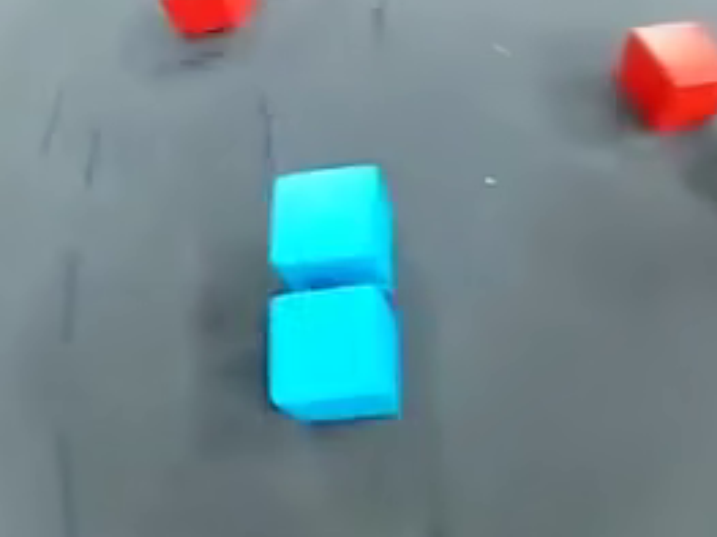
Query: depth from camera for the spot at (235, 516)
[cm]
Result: 16.1
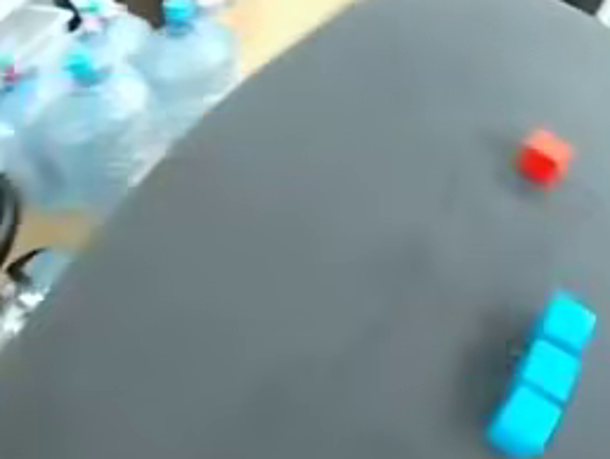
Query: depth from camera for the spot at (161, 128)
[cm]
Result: 112.1
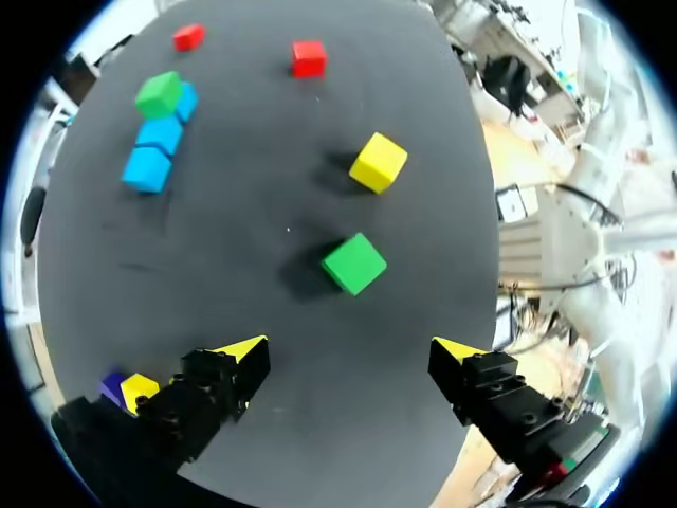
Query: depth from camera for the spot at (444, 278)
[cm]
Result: 19.0
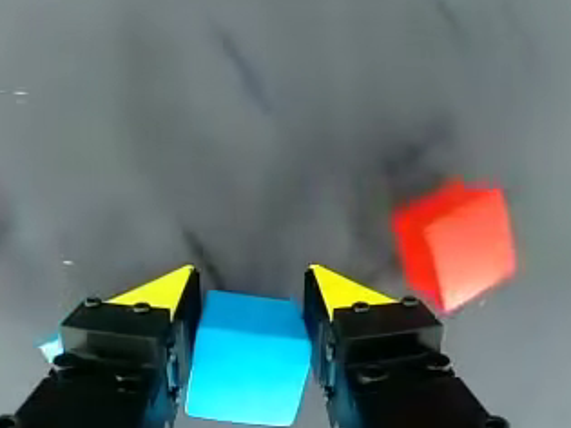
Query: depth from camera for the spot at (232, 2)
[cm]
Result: 11.9
